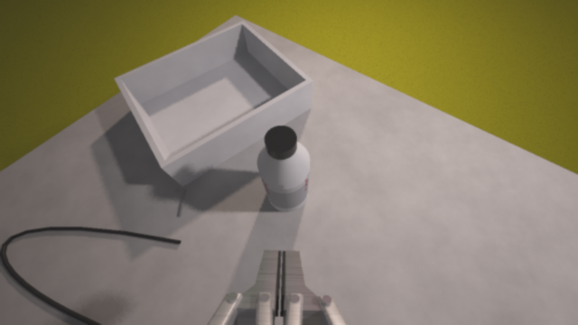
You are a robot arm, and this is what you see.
Question: From this vantage point, how far off is the bottle near <284, 169>, in cm?
Answer: approximately 22.3cm

Question: From this vantage point, how far off is the bin near <214, 99>, in cm?
Answer: approximately 41.4cm

Question: From this vantage point, how far off is the surface at <272, 162>, in cm?
Answer: approximately 22.1cm

Question: From this vantage point, how far off is the surface at <192, 148>, in cm?
Answer: approximately 29.8cm

Question: From this vantage point, how far off is the surface at <356, 217>, in cm?
Answer: approximately 30.6cm

Question: From this vantage point, how far off is the surface at <360, 174>, in cm?
Answer: approximately 33.5cm

Question: I'm checking: the surface at <443, 84> further than 300cm from the camera?
Answer: nope

